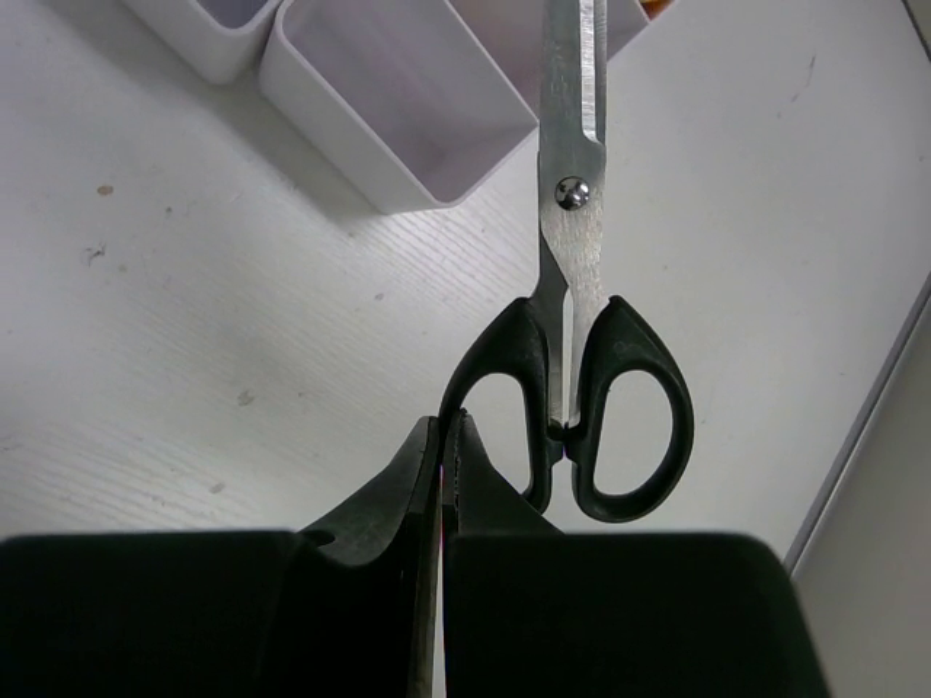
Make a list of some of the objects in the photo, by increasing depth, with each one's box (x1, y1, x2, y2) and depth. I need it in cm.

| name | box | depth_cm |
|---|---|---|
| white plastic container | [124, 0, 281, 84] | 19.9 |
| white plastic container | [260, 0, 647, 214] | 26.9 |

